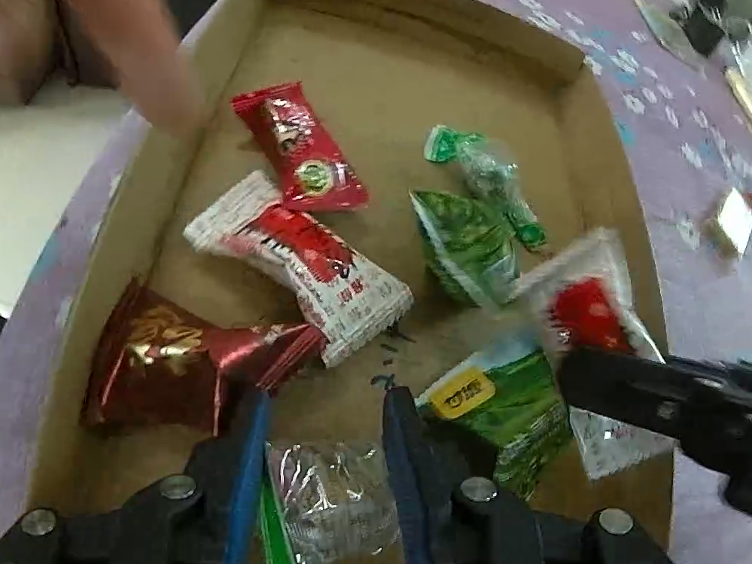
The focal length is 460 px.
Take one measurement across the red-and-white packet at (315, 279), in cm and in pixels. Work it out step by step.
True size ≈ 7.2 cm
Endpoints: (222, 196), (377, 335)
Size in pixels = √((377 - 222)² + (335 - 196)²) = 208 px
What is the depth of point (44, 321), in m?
0.15
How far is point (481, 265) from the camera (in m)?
0.14
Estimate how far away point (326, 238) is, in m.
0.15
